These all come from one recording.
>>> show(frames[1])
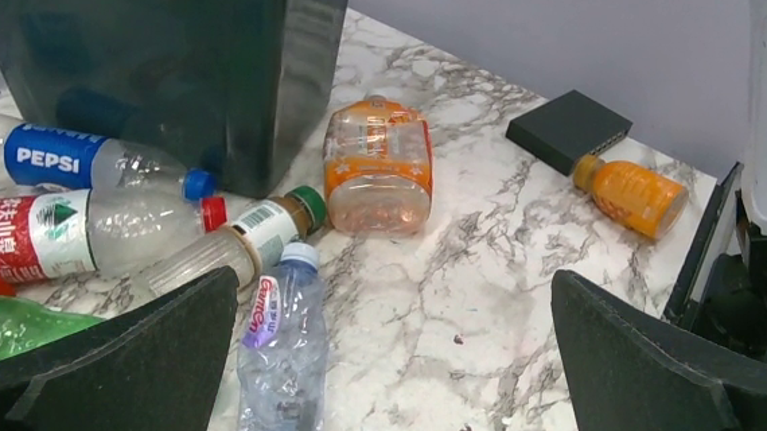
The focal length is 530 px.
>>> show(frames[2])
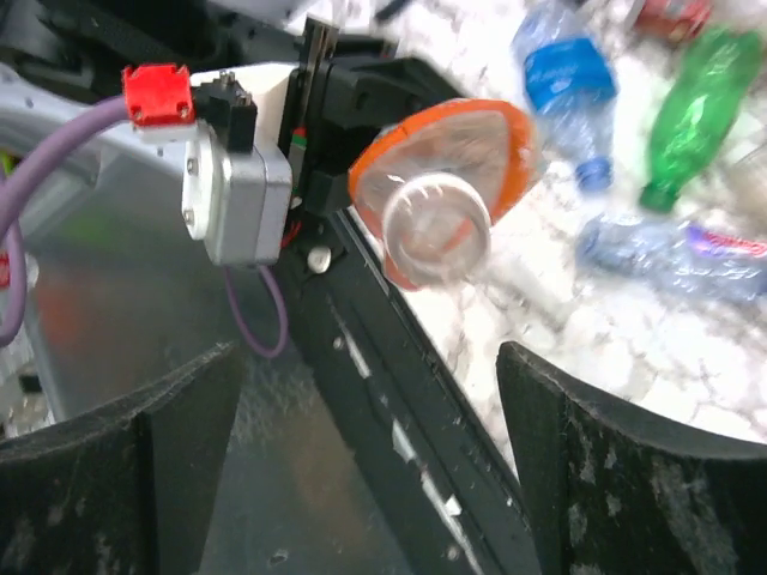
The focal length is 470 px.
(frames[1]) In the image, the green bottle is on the left.
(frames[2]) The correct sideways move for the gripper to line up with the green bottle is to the right.
